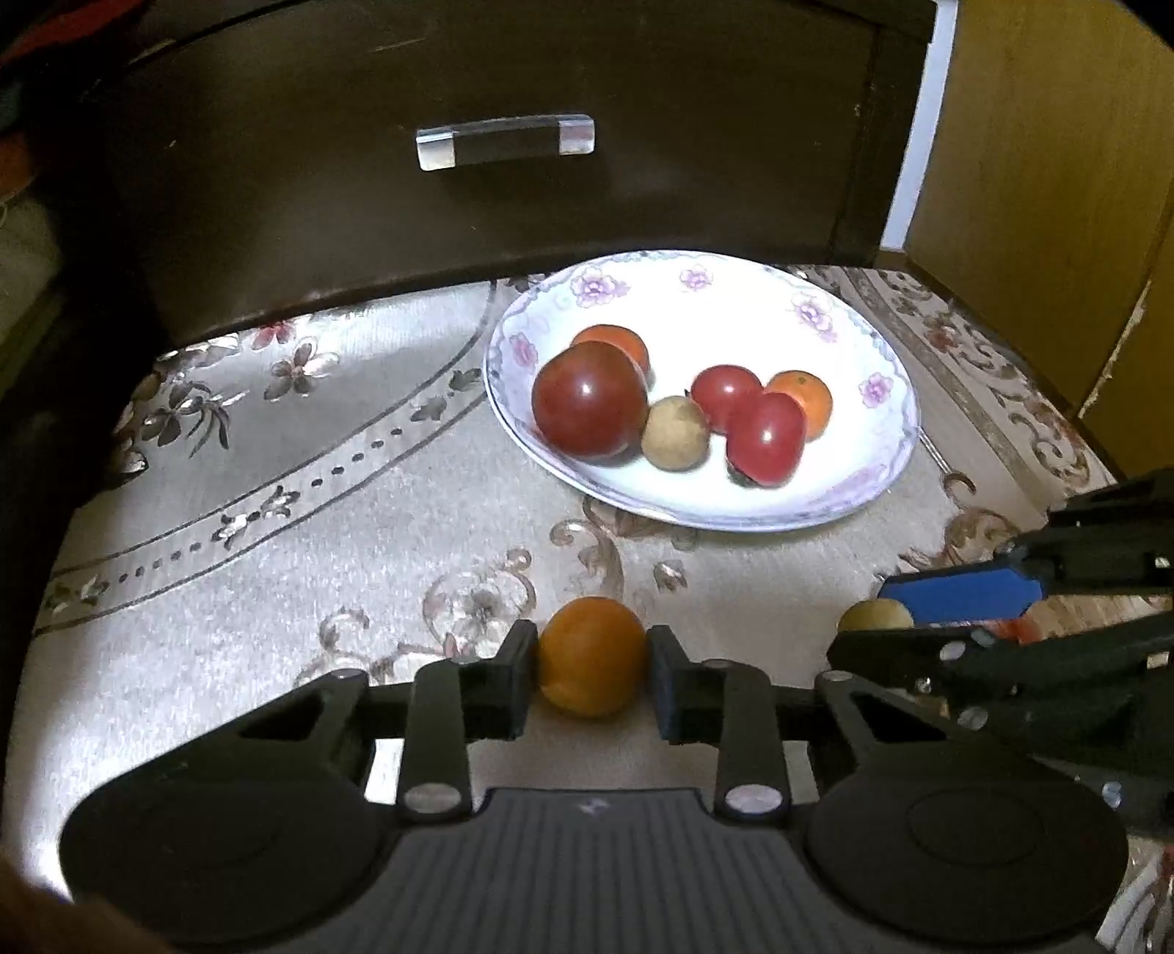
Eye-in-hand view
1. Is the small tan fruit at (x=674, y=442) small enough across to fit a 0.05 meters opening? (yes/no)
yes
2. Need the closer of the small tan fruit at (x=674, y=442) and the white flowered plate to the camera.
The small tan fruit is closer to the camera.
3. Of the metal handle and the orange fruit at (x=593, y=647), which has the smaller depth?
The orange fruit is nearer the lens.
